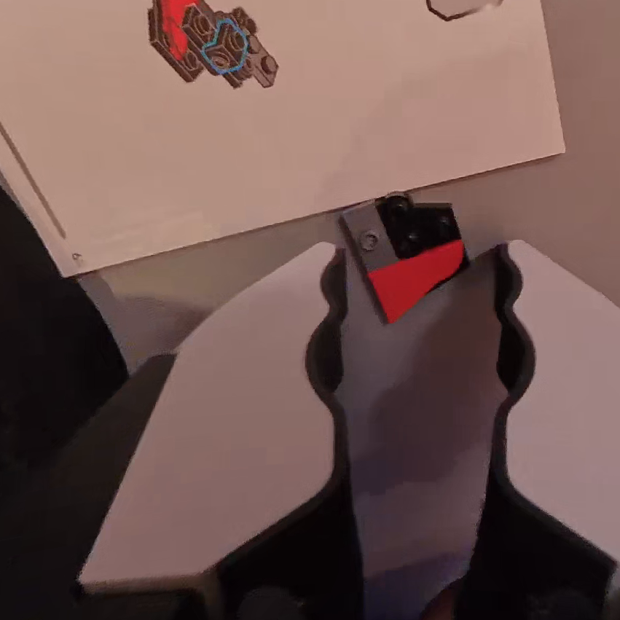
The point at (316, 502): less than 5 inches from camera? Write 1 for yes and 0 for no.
1

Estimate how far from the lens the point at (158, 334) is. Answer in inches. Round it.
Approximately 7 inches

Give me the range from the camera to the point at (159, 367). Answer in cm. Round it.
Approximately 10 centimeters

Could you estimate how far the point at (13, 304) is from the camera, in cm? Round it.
Approximately 15 centimeters

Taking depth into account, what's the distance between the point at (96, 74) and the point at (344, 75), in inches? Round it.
Approximately 2 inches

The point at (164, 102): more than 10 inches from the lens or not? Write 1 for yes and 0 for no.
0

